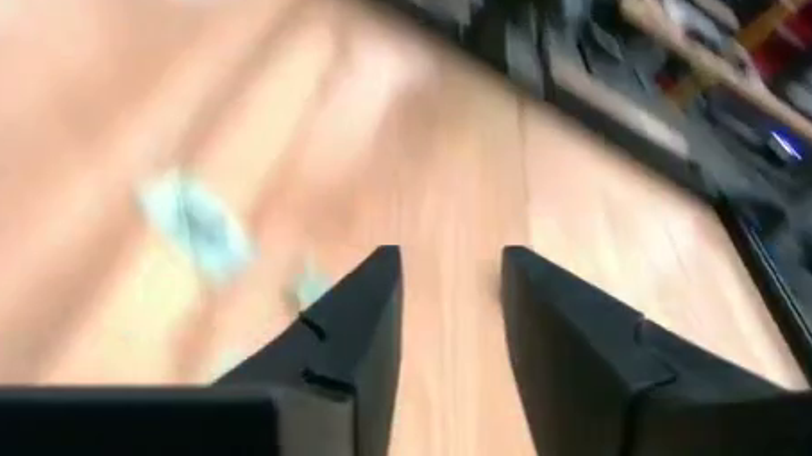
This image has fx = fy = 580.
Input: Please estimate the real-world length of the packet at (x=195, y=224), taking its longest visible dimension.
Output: 0.06 metres
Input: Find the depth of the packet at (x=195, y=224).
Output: 0.28 metres
